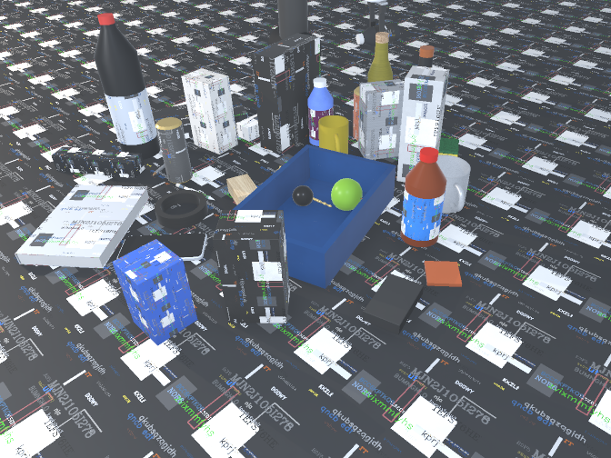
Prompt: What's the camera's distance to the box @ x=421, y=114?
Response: about 97.5cm

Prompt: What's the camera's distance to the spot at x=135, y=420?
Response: about 65.6cm

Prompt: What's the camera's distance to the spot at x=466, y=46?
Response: about 176.5cm

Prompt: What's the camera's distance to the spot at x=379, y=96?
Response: about 106.8cm

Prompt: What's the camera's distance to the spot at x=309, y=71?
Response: about 117.8cm

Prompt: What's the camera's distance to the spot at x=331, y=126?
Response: about 116.4cm

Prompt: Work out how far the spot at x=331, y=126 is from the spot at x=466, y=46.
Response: about 88.5cm

